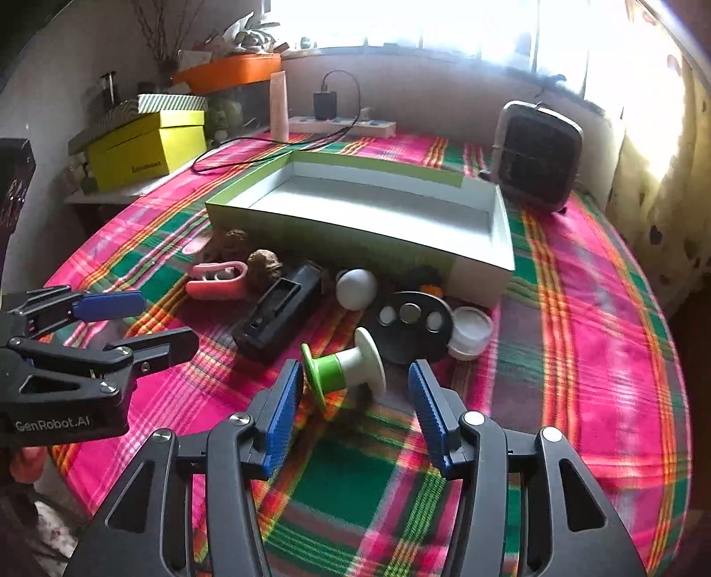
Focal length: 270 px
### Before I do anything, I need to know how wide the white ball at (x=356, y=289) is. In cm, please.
2.4 centimeters

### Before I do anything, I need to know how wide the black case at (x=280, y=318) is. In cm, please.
2.8 centimeters

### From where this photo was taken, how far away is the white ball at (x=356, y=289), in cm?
15.5 centimeters

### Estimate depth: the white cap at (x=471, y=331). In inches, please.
5.4 inches

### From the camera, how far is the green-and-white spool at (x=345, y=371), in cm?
11.5 centimeters

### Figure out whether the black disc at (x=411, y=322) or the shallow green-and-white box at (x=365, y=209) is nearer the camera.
the black disc

